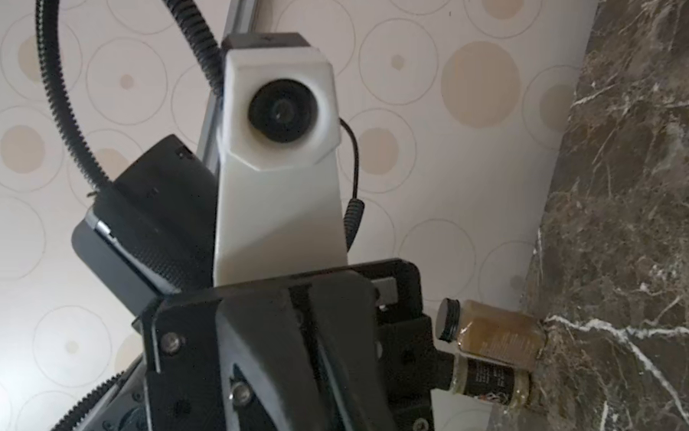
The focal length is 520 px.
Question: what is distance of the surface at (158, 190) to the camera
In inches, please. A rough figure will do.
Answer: 9 in

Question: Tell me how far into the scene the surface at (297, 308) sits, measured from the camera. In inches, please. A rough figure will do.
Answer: 7 in

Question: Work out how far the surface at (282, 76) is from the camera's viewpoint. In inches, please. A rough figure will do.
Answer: 6 in

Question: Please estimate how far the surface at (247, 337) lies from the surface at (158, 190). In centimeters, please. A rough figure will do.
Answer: 12 cm

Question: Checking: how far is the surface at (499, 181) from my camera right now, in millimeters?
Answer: 678 mm

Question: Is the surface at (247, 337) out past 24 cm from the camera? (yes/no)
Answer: No

